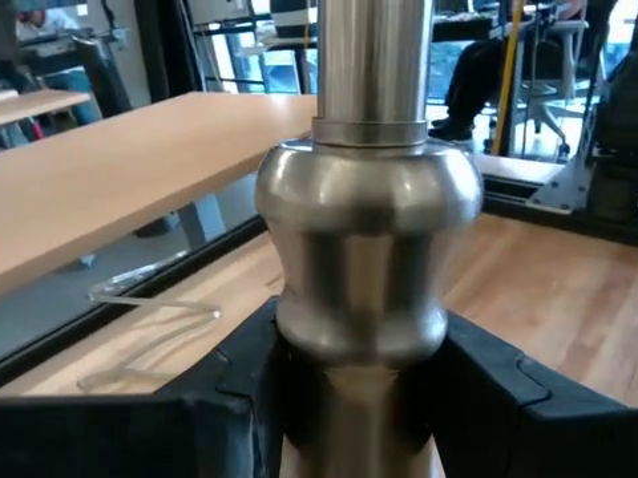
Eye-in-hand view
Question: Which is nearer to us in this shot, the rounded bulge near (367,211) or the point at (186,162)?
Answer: The rounded bulge near (367,211).

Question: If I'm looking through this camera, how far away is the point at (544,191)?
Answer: 0.574 m.

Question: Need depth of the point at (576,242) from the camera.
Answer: 0.524 m.

